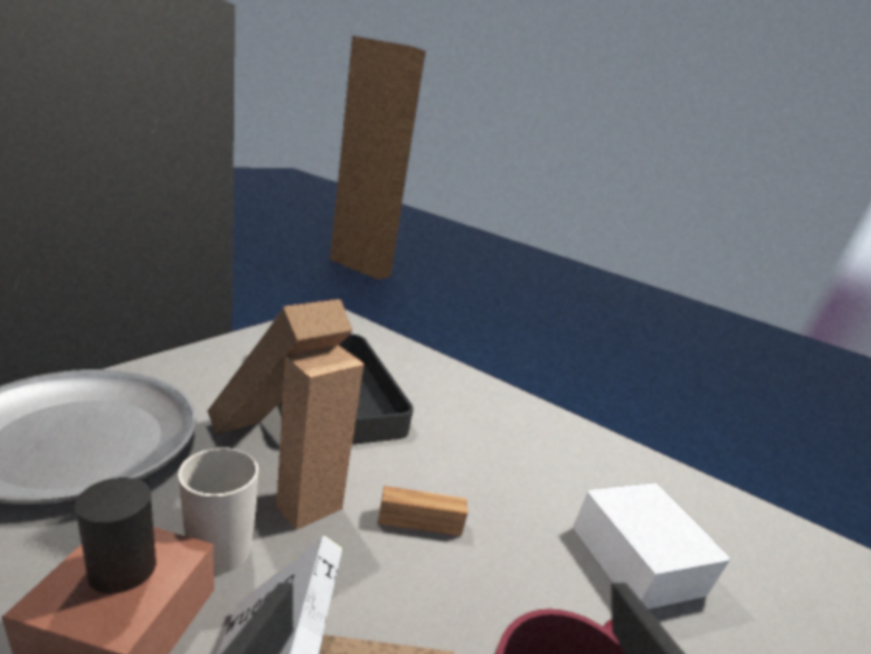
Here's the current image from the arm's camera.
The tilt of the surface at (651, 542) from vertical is 90 deg.
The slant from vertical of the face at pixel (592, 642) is 0 deg.
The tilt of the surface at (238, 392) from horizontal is 89 deg.
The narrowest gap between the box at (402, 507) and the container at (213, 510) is 3.6 inches.
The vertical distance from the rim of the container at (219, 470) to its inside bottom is 2.5 inches.
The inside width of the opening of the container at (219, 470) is 1.7 inches.
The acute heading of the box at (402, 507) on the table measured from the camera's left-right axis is 1 deg.
